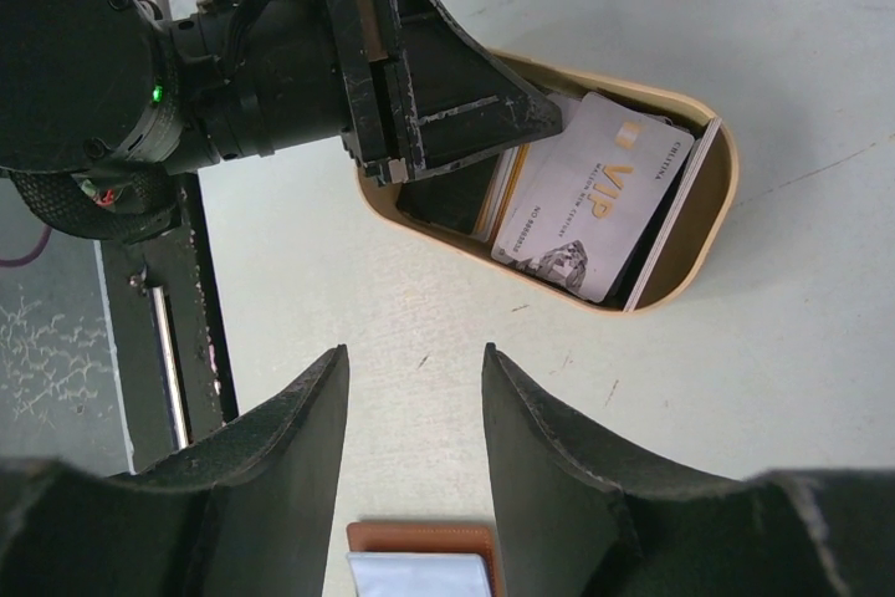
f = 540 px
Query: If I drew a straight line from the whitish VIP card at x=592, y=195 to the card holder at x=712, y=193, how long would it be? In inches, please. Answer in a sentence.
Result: In the real scene, the whitish VIP card at x=592, y=195 and the card holder at x=712, y=193 are separated by 2.0 inches, point to point.
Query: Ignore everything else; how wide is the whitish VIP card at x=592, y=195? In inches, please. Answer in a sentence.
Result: A grasp on the whitish VIP card at x=592, y=195 requires a jaw opening of about 2.2 inches.
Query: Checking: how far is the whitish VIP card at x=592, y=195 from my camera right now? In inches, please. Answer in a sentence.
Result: The camera is separated from the whitish VIP card at x=592, y=195 by 10.1 inches.
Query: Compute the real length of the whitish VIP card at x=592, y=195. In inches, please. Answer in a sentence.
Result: The estimated length of the whitish VIP card at x=592, y=195 is 3.4 inches.
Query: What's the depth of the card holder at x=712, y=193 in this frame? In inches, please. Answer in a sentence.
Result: The camera is separated from the card holder at x=712, y=193 by 9.1 inches.
